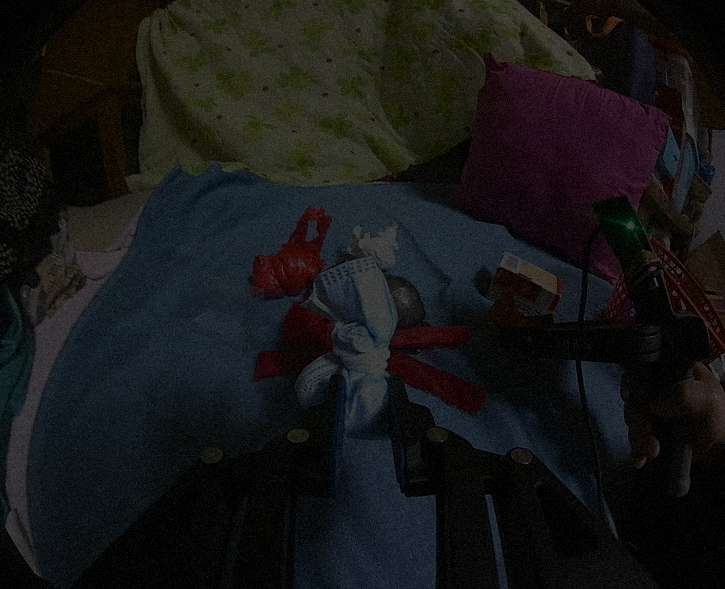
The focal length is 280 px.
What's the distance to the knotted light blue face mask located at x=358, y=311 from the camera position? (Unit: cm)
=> 12.5cm
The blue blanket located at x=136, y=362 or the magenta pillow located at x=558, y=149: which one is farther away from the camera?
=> The magenta pillow
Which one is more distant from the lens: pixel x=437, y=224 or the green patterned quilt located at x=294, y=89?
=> The green patterned quilt located at x=294, y=89
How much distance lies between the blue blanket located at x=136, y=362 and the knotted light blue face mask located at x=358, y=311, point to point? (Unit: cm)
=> 24.7cm
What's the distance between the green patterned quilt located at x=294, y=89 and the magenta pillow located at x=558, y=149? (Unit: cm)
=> 78.4cm
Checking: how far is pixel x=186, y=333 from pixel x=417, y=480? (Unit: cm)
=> 27.1cm
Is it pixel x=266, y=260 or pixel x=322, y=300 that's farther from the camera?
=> Pixel x=266, y=260
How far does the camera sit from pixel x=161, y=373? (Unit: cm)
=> 20.7cm
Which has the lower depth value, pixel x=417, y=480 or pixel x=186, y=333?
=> Pixel x=417, y=480
